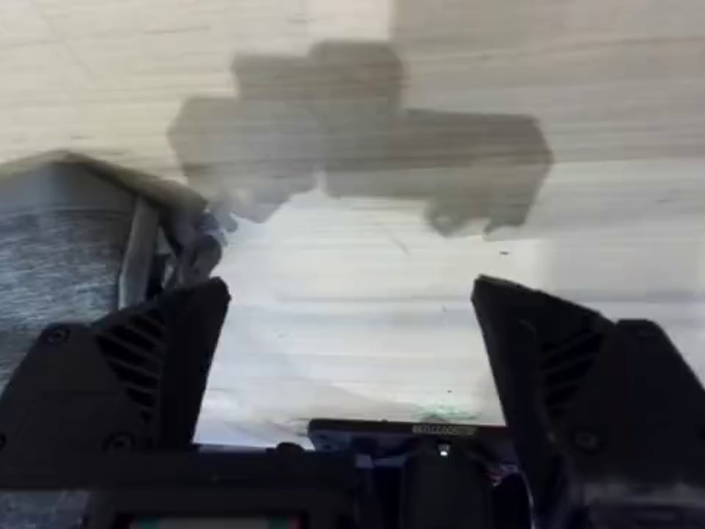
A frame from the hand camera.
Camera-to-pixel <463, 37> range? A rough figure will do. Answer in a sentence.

Looking through the camera, pixel <463, 37> is about 0.16 m away.

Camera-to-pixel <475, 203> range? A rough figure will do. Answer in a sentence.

Looking through the camera, pixel <475, 203> is about 0.21 m away.

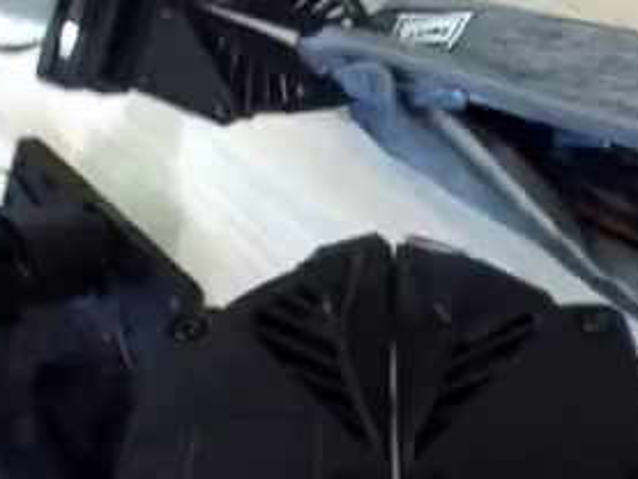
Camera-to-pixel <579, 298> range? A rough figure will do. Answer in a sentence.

Looking through the camera, pixel <579, 298> is about 0.36 m away.

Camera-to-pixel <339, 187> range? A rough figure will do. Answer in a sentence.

Looking through the camera, pixel <339, 187> is about 0.44 m away.

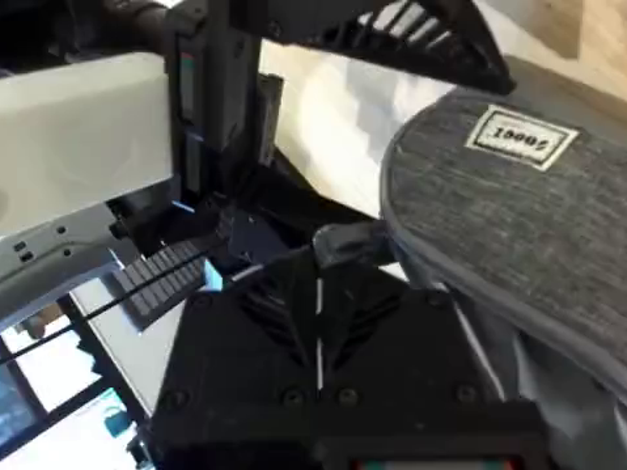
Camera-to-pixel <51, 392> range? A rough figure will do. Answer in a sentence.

Looking through the camera, pixel <51, 392> is about 2.23 m away.

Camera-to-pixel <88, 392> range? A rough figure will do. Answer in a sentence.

Looking through the camera, pixel <88, 392> is about 2.25 m away.

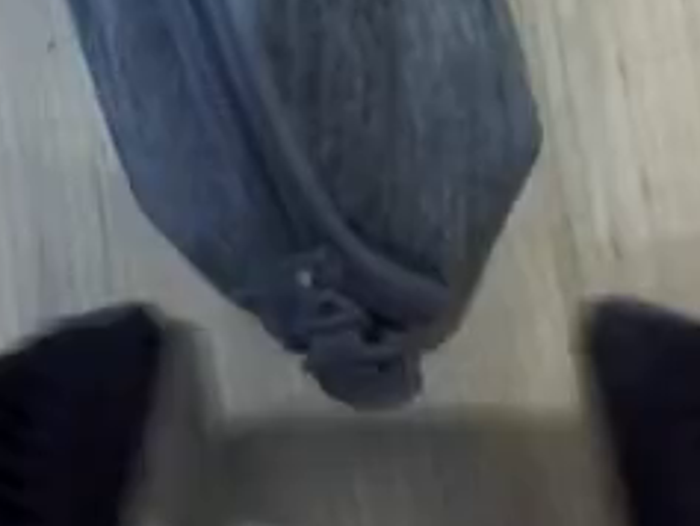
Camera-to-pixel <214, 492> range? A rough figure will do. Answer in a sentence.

Looking through the camera, pixel <214, 492> is about 0.23 m away.

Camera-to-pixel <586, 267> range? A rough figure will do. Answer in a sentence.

Looking through the camera, pixel <586, 267> is about 0.23 m away.

